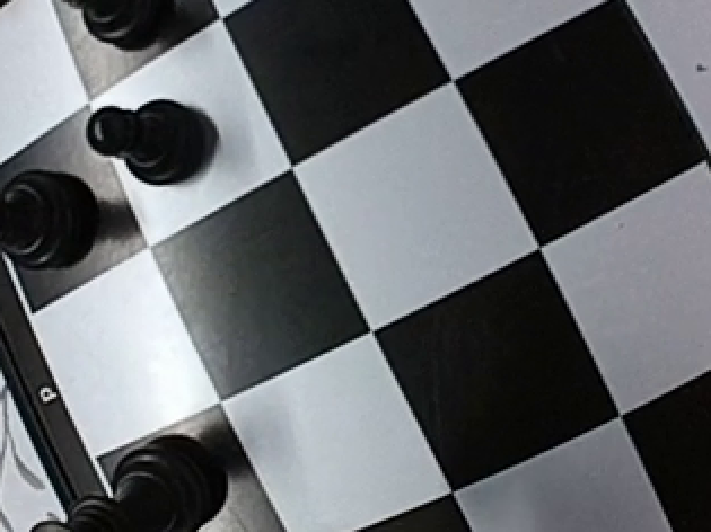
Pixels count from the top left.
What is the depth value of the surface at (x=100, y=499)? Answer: 117 millimetres
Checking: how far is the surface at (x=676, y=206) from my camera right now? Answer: 119 millimetres
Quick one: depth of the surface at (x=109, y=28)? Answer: 134 millimetres
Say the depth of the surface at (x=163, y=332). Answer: 141 millimetres
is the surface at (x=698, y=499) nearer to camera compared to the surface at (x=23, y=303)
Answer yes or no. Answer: yes
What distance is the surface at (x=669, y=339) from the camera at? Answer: 120 millimetres
